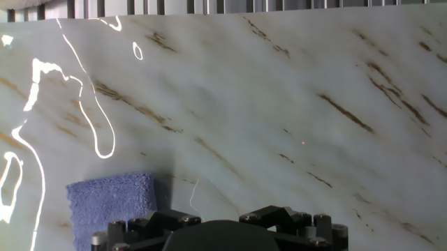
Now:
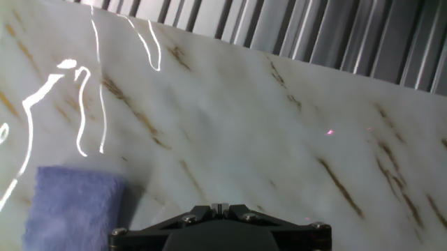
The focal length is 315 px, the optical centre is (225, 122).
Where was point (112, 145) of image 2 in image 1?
[127, 144]
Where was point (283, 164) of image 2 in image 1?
[289, 110]
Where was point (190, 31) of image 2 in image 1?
[162, 14]
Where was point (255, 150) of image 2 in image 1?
[261, 105]
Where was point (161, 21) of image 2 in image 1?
[131, 12]
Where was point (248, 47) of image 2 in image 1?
[222, 12]
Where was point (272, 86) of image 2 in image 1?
[257, 42]
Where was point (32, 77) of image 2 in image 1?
[21, 105]
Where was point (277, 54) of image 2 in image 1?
[251, 10]
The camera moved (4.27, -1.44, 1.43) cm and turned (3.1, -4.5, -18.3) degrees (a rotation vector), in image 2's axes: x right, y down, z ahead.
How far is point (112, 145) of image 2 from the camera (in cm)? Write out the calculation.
Same point in image 1: (127, 144)
Lens distortion: small
With the camera's turn undone = (127, 144) rotated by (-3.1, 4.5, 18.3) degrees = (148, 133)
Shift in x = 148 - 112 = 36 px
Pixels from centre = 148 - 225 = -77 px
Depth = (focal length * move right - pixels from centre * move ahead) / shift = (315 * 4.27 - (-77) * 1.43) / 36 = (1345.05 - (-110.11)) / 36 = 1455.16 / 36 = 40.4 cm
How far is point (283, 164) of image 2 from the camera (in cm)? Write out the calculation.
Same point in image 1: (289, 110)
Lens distortion: small
With the camera's turn undone = (289, 110) rotated by (-3.1, 4.5, 18.3) degrees = (313, 152)
Shift in x = 313 - 283 = 30 px
Pixels from centre = 313 - 225 = 88 px
Depth = (focal length * move right - pixels from centre * move ahead) / shift = (315 * 4.27 - 88 * 1.43) / 30 = (1345.05 - 125.84) / 30 = 1219.21 / 30 = 40.6 cm
